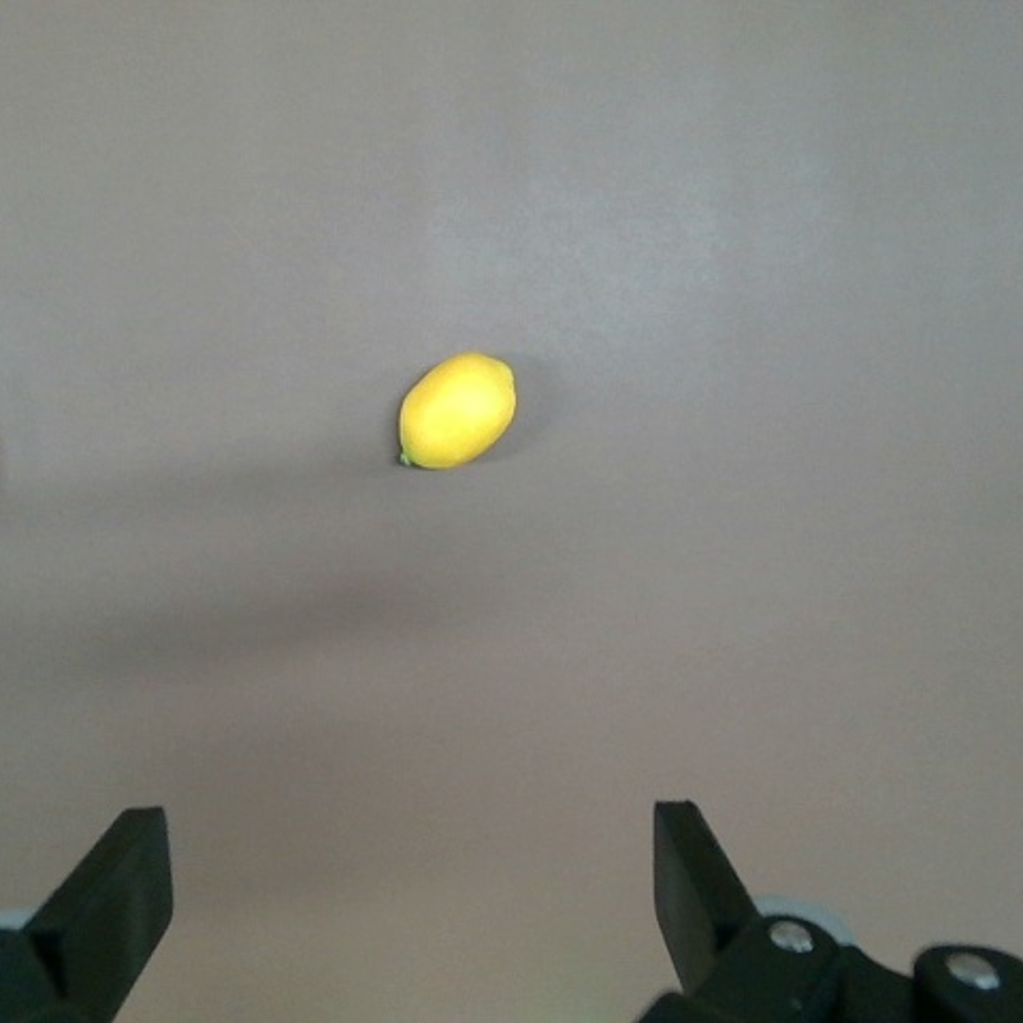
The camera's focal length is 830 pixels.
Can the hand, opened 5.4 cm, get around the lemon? No.
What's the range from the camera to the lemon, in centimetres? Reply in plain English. The camera sees the lemon at a depth of 52.6 cm.
